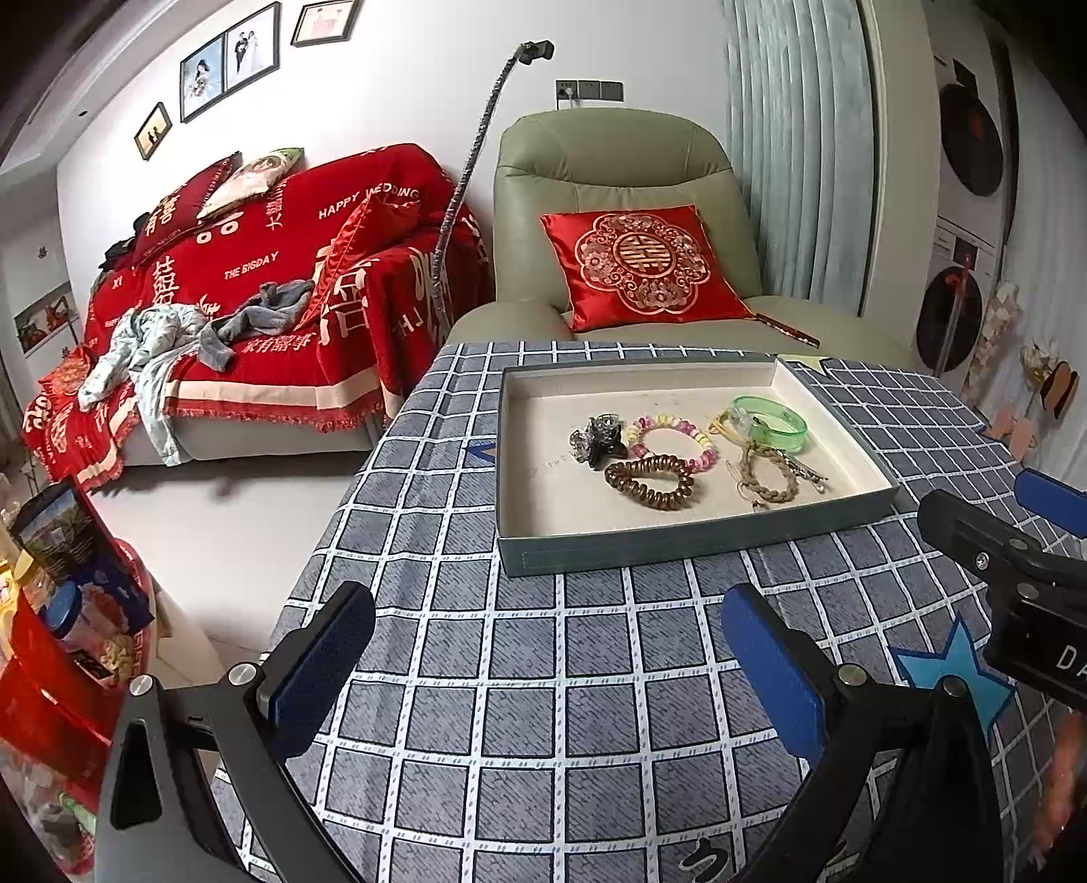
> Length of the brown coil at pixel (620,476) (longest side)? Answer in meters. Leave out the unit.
0.058
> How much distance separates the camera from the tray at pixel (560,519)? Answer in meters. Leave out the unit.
0.272
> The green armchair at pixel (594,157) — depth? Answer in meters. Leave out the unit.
0.934
